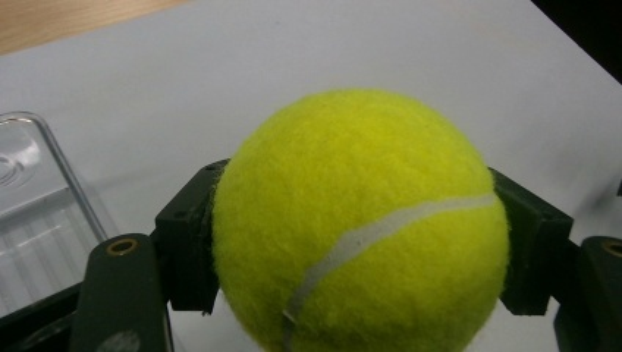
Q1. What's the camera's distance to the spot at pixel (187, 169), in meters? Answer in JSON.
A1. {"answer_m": 0.224}

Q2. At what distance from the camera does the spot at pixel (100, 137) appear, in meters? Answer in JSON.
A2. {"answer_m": 0.217}

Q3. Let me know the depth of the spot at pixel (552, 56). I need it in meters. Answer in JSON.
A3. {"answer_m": 0.396}

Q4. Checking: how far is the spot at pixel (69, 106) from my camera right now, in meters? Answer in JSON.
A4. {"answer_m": 0.219}

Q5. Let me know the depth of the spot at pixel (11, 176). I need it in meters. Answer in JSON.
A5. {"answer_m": 0.186}

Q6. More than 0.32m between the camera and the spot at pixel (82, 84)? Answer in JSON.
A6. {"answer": false}

